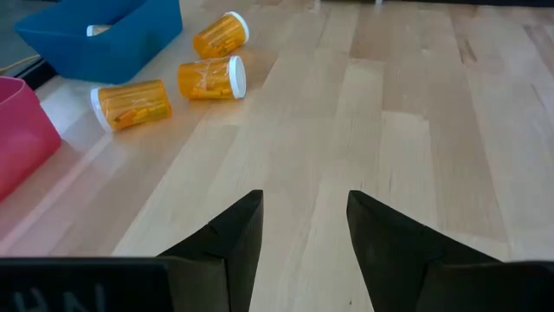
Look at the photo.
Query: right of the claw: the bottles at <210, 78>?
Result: no
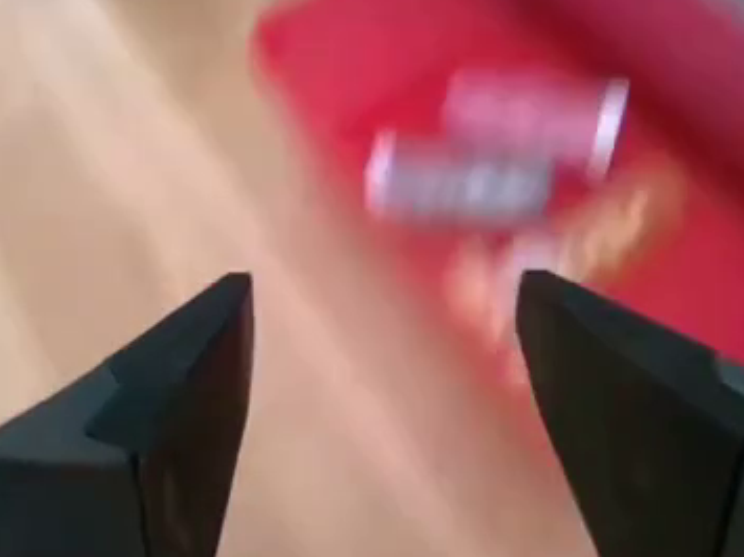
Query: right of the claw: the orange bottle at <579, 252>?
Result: yes
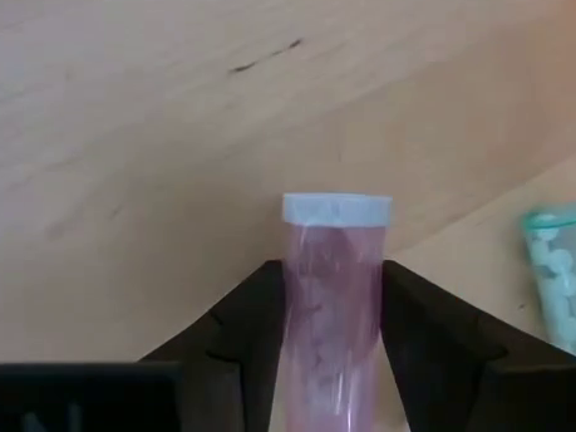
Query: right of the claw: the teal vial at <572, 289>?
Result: yes
